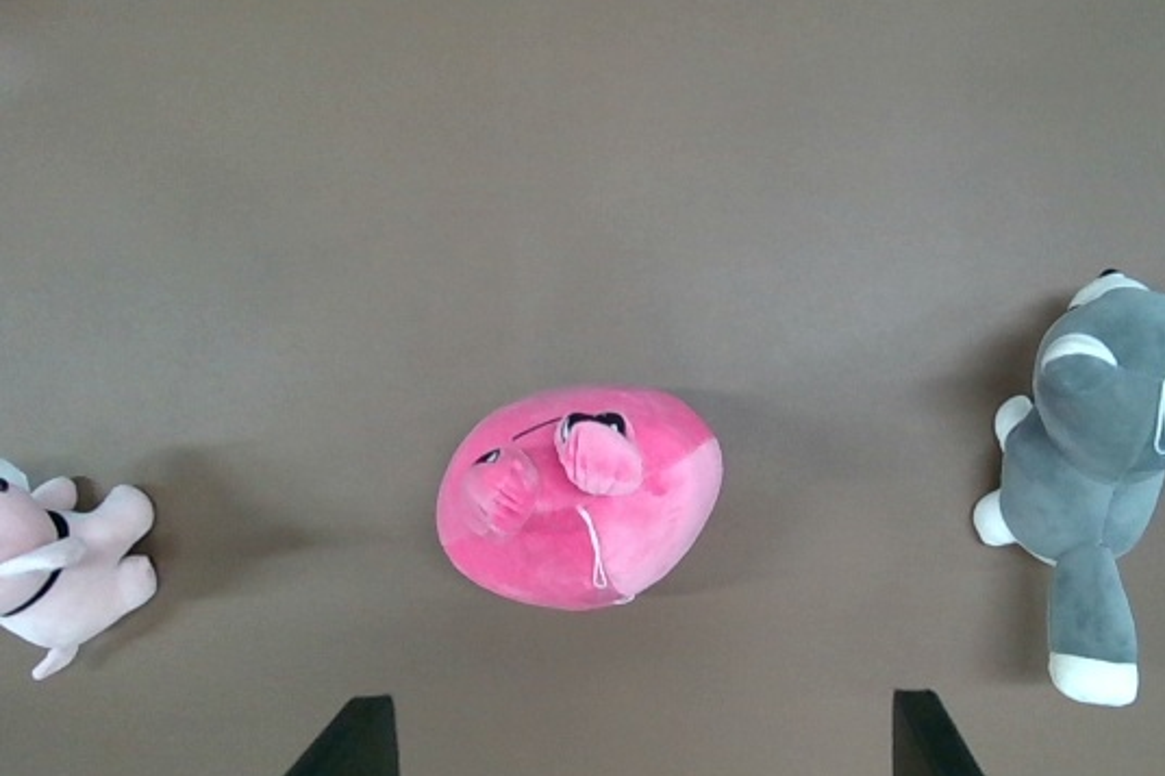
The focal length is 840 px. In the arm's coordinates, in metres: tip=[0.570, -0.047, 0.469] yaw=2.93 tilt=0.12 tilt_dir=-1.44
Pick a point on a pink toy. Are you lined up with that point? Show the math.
Pink toy: pixel (581, 490)
Where the gripper would land: (704, 494)
Gap right in the image ≈ -0.069 m
Gap up in the image ≈ 0.009 m
Image right, in the arm's axes = (cos(yaw), sin(yaw)) = (cos(2.93), sin(2.93)) = (-0.978, 0.210)
Image up, in the arm's axes = (-sin(yaw), cos(yaw)) = (-0.210, -0.978)
Move = gap right · image right + gap up · image up = -0.069 · (-0.978, 0.210) + 0.009 · (-0.210, -0.978) = (0.066, -0.023) m
New position = tip + move = (0.570, -0.047) + (0.066, -0.023) = (0.636, -0.070) m
Distance to move = √(0.066² + (-0.023)²) = 0.070 m
Lined up (within 0.02 m)? 0.070 ≥ 0.02, so no
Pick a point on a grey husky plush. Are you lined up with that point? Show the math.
Grey husky plush: pixel (1142, 381)
Where the gripper would land: (704, 494)
Gap right in the image ≈ 0.252 m
Gap up in the image ≈ 0.069 m
Image right, in the arm's axes = (cos(yaw), sin(yaw)) = (cos(2.93), sin(2.93)) = (-0.978, 0.210)
Image up, in the arm's axes = (-sin(yaw), cos(yaw)) = (-0.210, -0.978)
Move = gap right · image right + gap up · image up = 0.252 · (-0.978, 0.210) + 0.069 · (-0.210, -0.978) = (-0.261, -0.015) m
New position = tip + move = (0.570, -0.047) + (-0.261, -0.015) = (0.309, -0.062) m
Distance to move = √((-0.261)² + (-0.015)²) = 0.261 m
Lined up (within 0.02 m)? 0.261 ≥ 0.02, so no
